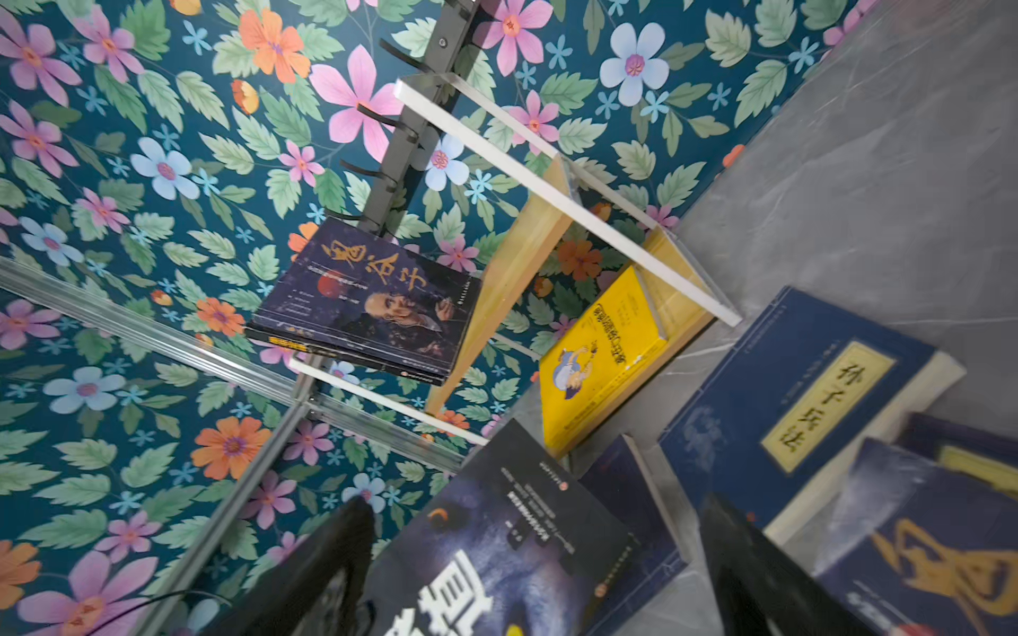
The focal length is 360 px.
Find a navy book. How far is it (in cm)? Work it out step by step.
Pixel: (822, 378)
Opposite edges: (692, 503), (879, 325)
Apparent size = √((879 − 692)² + (503 − 325)²) = 258 px
Physical size ≈ 18.0 cm
Distance = focal length × physical size ÷ apparent size = 360 × 18.0 ÷ 258 = 25.1 cm
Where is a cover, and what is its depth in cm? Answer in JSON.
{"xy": [507, 559], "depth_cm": 27.3}
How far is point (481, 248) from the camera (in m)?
0.62
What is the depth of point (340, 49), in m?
0.47
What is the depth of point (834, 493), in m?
0.23
